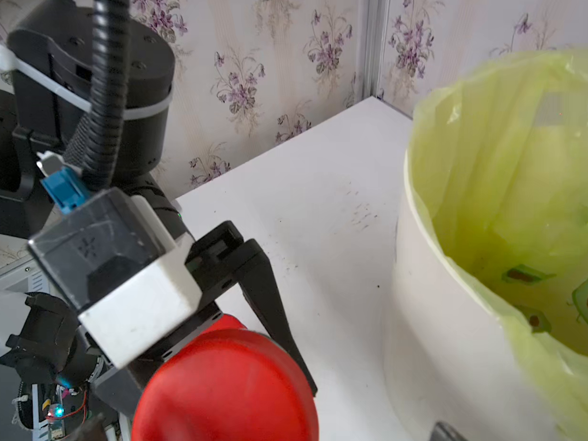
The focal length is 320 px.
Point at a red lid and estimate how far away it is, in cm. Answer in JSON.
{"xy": [226, 431], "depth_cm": 11.0}
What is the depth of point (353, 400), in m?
0.407
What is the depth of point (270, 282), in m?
0.180
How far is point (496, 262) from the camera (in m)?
0.355
